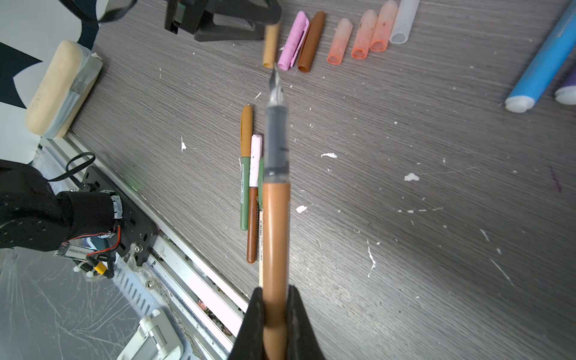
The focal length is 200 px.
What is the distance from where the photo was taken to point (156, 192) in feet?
0.992

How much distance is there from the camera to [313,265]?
0.207 meters

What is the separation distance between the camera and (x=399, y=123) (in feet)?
0.614

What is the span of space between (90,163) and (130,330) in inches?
10.23

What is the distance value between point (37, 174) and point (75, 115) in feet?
0.770

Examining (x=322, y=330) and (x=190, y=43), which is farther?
(x=190, y=43)

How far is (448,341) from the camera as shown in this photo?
0.533ft

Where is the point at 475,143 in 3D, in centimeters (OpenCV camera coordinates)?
(16.4, -3.0, 16.5)

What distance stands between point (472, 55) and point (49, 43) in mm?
684

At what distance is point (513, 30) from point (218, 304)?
37.3 cm

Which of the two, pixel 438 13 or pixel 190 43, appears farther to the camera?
pixel 190 43

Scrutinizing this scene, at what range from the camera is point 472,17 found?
17.2cm

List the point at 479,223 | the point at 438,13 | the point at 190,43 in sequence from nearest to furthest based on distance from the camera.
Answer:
the point at 479,223, the point at 438,13, the point at 190,43

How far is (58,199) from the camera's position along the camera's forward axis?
262 mm

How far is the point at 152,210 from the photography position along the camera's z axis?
30.4 cm

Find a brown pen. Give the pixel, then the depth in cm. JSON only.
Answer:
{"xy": [276, 224], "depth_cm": 7.7}

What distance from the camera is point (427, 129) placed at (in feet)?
0.585

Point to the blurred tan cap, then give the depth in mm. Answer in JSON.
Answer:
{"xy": [270, 46], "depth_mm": 231}

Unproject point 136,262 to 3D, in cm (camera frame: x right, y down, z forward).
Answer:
(-20.0, 10.9, 29.0)
